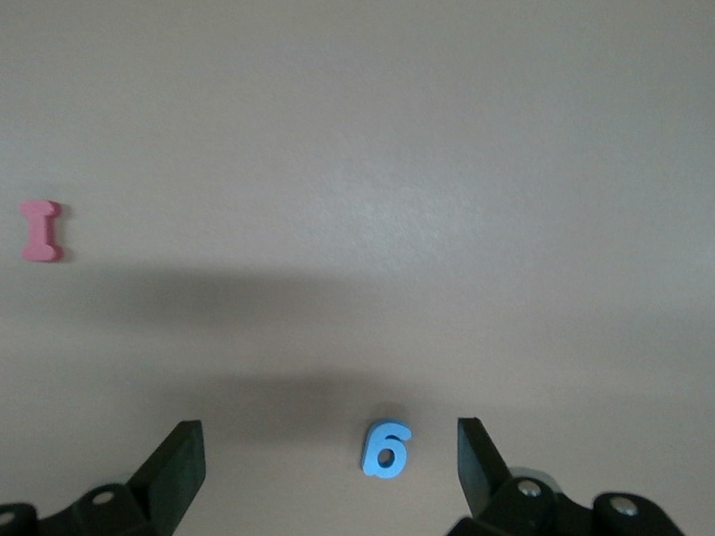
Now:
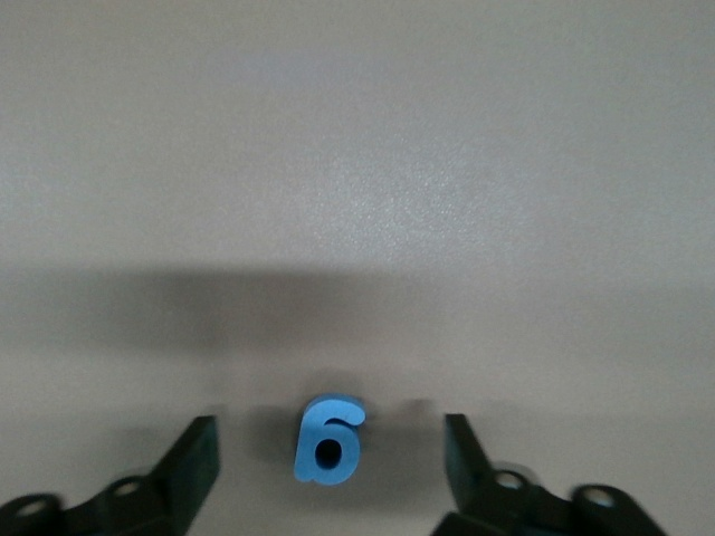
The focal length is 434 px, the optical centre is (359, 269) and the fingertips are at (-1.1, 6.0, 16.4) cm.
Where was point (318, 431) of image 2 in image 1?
[380, 443]
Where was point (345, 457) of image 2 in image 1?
[397, 460]
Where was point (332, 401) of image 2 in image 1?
[390, 424]
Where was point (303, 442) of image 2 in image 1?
[371, 449]
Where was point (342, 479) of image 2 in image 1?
[393, 474]
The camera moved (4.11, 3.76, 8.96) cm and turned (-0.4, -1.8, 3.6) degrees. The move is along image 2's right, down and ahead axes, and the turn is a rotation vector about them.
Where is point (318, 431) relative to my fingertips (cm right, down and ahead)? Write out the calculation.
Same point in image 1: (380, 443)
Lens distortion: small
With the camera's turn undone = (380, 443) rotated by (0.4, 1.8, -3.6) degrees = (404, 438)
Disparity in x = 404 - 318 = 86 px
Pixels from centre = 404 - 359 = 45 px
Depth = (focal length * move right - pixels from centre * move ahead) / disparity = (434 * 4.11 - 45 * 8.96) / 86 = (1783.74 - 403.2) / 86 = 1380.54 / 86 = 16.1 cm
Right of the camera = (x - centre x) * depth / focal length = (318 - 359) * 16.1 / 434 = -1.5 cm
Down from the camera = (y - centre y) * depth / focal length = (431 - 269) * 16.1 / 434 = 6.0 cm
From the fingertips = (right, down, depth) - fingertips = (-1.5, 6.0, 16.1) - (-1.1, 6.0, 16.4) = (-0.4, 0.0, -0.3) cm
If I closed now, would that point be between the fingertips? yes
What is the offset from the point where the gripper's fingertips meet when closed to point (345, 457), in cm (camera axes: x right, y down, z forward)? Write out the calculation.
Same point in image 1: (397, 460)
Lens distortion: small
With the camera's turn undone = (397, 460) rotated by (0.4, 1.8, -3.6) degrees = (422, 454)
Disparity in x = 422 - 345 = 77 px
Pixels from centre = 422 - 359 = 63 px
Depth = (focal length * move right - pixels from centre * move ahead) / disparity = (434 * 4.11 - 63 * 8.96) / 77 = (1783.74 - 564.48) / 77 = 1219.26 / 77 = 15.8 cm
Right of the camera = (x - centre x) * depth / focal length = (345 - 359) * 15.8 / 434 = -0.5 cm
Down from the camera = (y - centre y) * depth / focal length = (457 - 269) * 15.8 / 434 = 6.8 cm
From the fingertips = (right, down, depth) - fingertips = (-0.5, 6.8, 15.8) - (-1.1, 6.0, 16.4) = (0.6, 0.8, -0.6) cm
If I closed now, would that point be between the fingertips? yes
